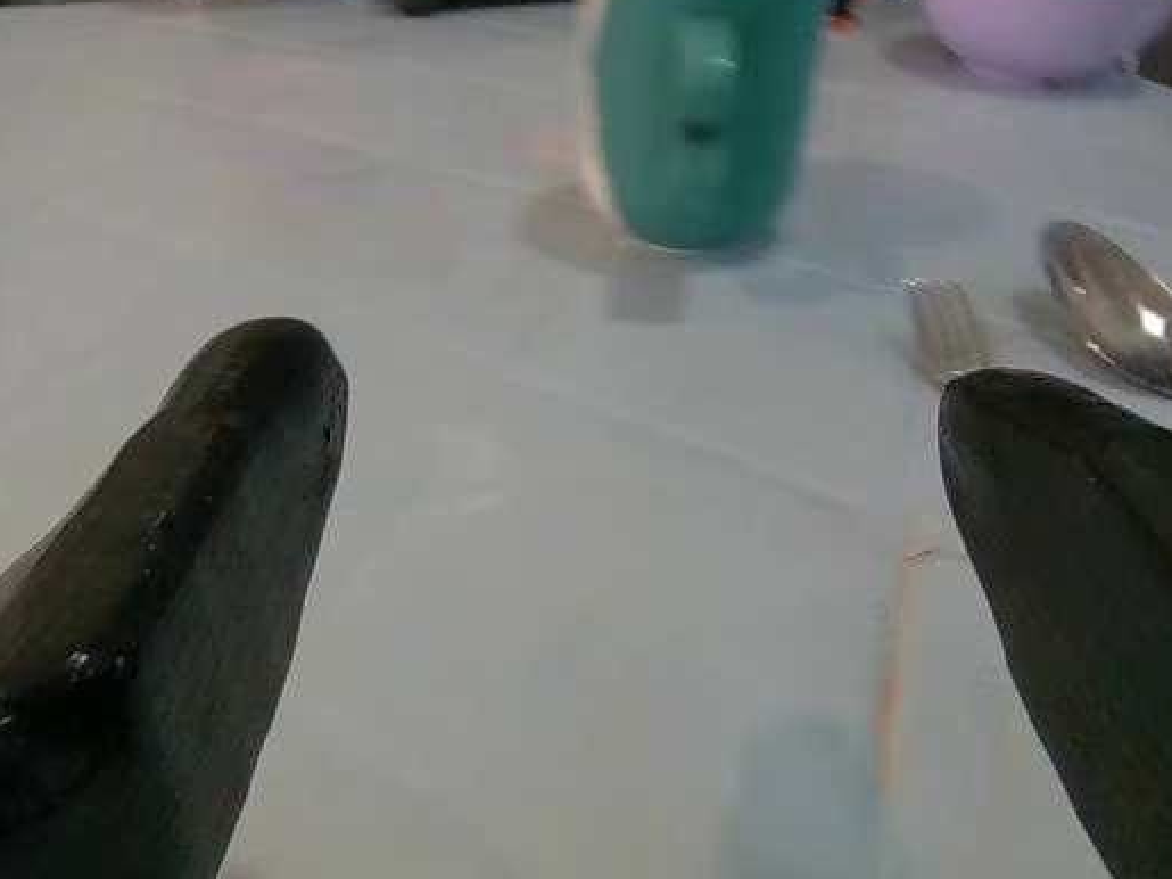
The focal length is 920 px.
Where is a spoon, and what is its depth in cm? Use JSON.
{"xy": [1139, 326], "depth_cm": 25.5}
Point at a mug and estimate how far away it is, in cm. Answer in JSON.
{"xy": [699, 23], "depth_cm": 25.6}
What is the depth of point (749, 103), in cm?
27.3
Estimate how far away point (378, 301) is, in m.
0.28
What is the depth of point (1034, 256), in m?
0.32
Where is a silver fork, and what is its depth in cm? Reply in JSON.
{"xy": [952, 349], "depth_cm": 26.8}
